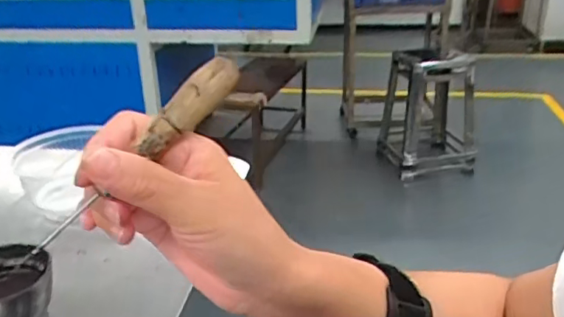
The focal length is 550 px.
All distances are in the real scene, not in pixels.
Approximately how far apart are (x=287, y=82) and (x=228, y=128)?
44.5cm

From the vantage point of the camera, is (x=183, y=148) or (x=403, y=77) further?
(x=403, y=77)

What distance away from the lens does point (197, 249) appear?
25.9cm

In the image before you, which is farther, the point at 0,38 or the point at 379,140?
the point at 379,140

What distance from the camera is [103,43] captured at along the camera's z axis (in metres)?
1.723

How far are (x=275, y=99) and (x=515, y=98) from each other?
112.1cm

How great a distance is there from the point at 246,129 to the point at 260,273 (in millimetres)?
2053

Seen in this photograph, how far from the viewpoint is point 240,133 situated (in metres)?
2.318

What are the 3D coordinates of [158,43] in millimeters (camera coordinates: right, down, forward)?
(-396, -369, 1768)

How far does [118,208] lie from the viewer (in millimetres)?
256

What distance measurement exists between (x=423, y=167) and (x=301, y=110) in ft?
2.363

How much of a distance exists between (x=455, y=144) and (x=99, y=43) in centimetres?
138.1

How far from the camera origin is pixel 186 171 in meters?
0.275

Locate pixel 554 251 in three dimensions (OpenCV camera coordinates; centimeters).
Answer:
(123.1, 42.1, 248.5)

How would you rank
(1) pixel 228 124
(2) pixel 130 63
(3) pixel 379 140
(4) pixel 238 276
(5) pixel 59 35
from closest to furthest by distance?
(4) pixel 238 276 → (5) pixel 59 35 → (2) pixel 130 63 → (1) pixel 228 124 → (3) pixel 379 140

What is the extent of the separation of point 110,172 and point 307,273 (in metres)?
0.112

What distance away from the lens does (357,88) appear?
256.9 cm

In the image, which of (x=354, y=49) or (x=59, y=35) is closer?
(x=59, y=35)

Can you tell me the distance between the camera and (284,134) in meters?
2.596

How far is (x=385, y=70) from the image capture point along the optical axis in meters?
2.745

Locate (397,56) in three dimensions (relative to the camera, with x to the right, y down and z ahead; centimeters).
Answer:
(45.0, -39.9, 216.7)

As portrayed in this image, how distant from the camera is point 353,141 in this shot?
2.451 m

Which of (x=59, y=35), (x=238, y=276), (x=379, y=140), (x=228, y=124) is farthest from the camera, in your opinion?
(x=379, y=140)
